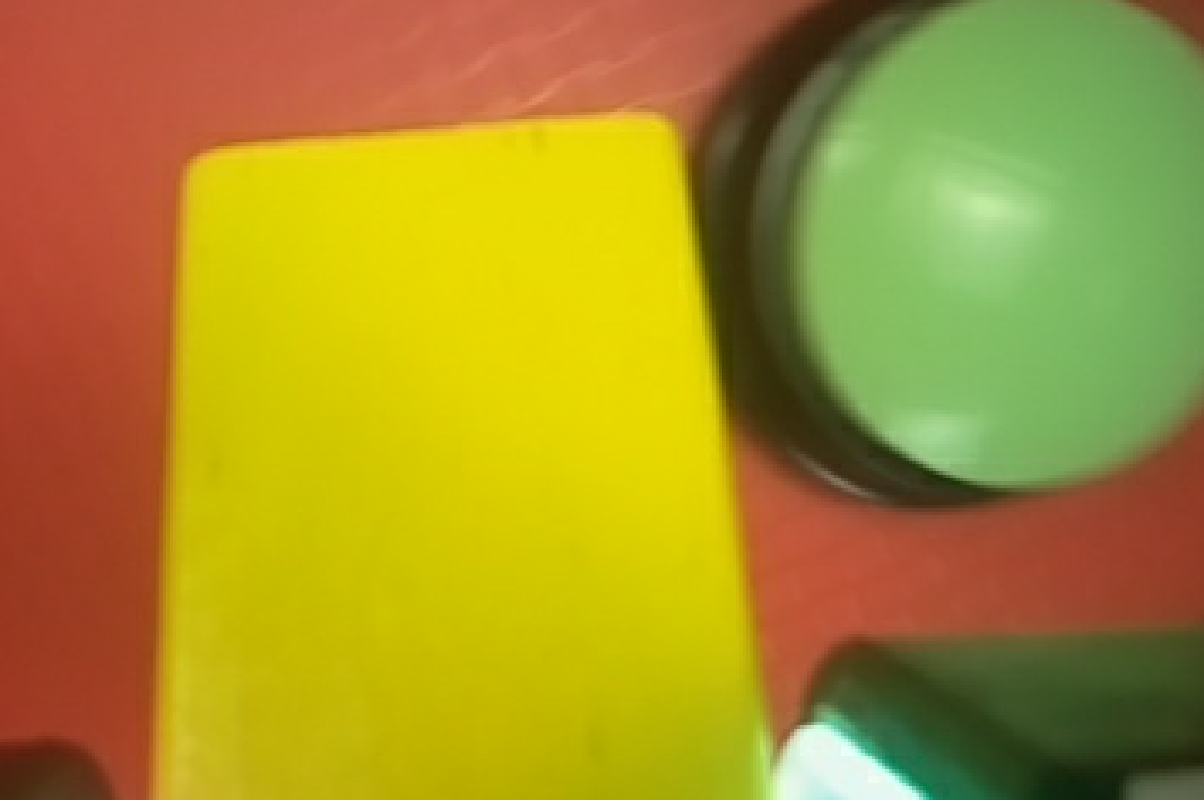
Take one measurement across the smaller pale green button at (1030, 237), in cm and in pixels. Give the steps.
Physical size ≈ 6.9 cm
Edge pixels: (920, 458), (1143, 12)
Size in the image = sqrt((1143 - 920)^2 + (458 - 12)^2) = 499 px
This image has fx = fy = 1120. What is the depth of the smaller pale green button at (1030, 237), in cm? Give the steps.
Depth = focal length * physical size / size in the image = 1120 * 6.9 / 499 = 15.5 cm
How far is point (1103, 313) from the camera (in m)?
0.152
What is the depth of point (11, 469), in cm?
18.5
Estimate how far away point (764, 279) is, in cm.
15.8
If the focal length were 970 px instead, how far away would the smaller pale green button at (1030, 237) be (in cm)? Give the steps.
Depth = focal length * physical size / size in the image = 970 * 6.9 / 499 = 13.4 cm
